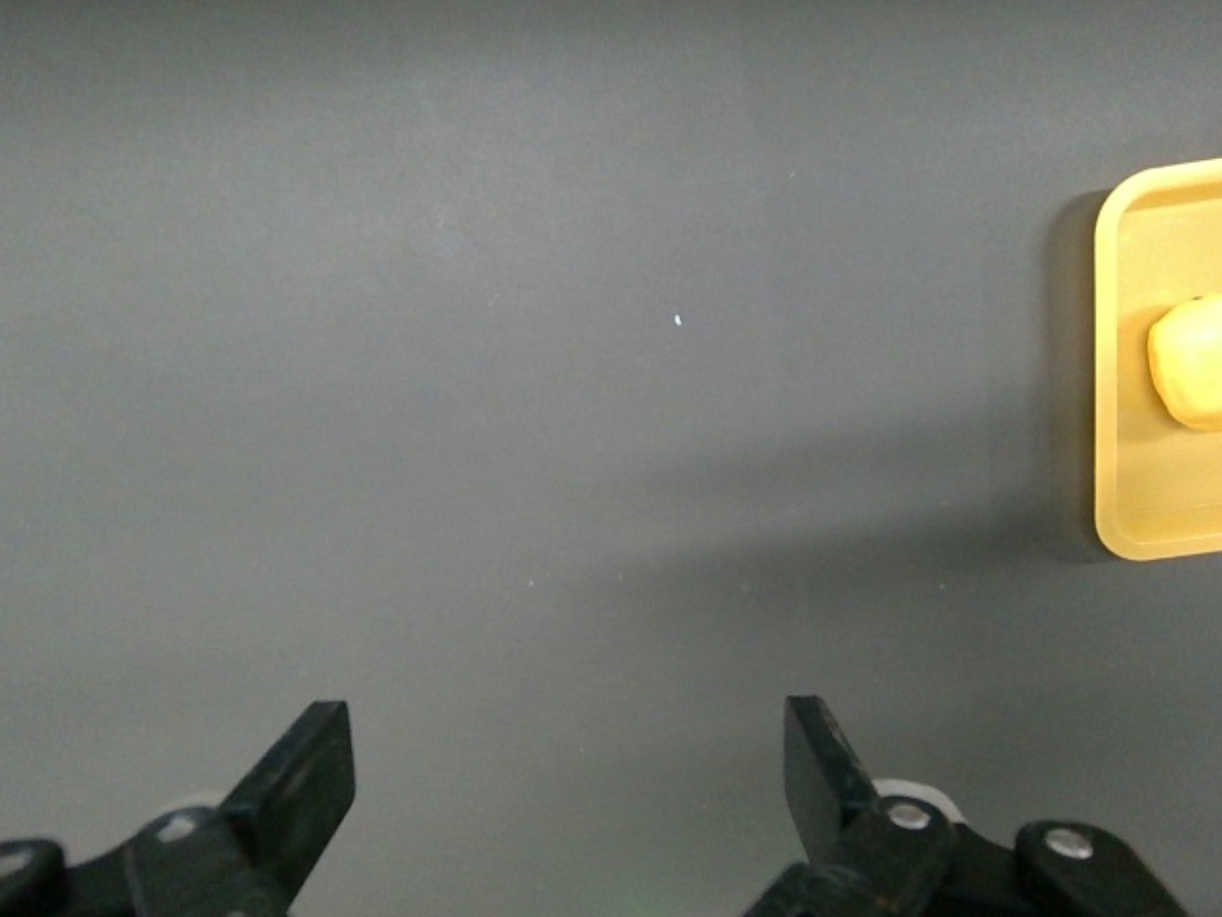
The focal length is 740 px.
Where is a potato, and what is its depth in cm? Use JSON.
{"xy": [1188, 358], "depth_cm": 47.7}
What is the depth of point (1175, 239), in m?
0.495
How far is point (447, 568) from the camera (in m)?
0.557
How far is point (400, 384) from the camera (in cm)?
52.5
